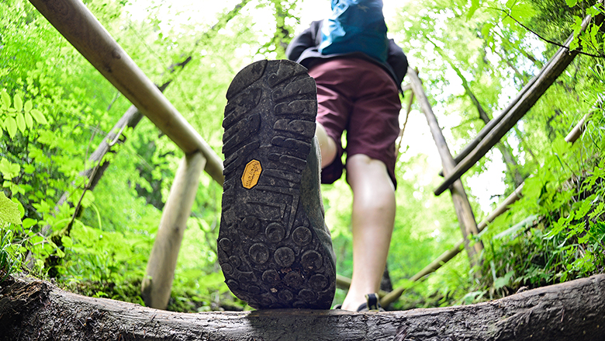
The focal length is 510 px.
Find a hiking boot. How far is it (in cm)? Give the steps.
Pixel: (273, 191)
Endpoints: (266, 60), (280, 307)
Apparent size = sqrt((280 - 266)**2 + (307 - 60)**2) = 247 px
Real size ~ 28.0 cm
Depth = focal length * real size / apparent size = 510 * 28.0 / 247 = 57.8 cm
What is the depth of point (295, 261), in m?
0.56
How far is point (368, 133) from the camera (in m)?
0.80
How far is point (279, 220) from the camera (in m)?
0.56
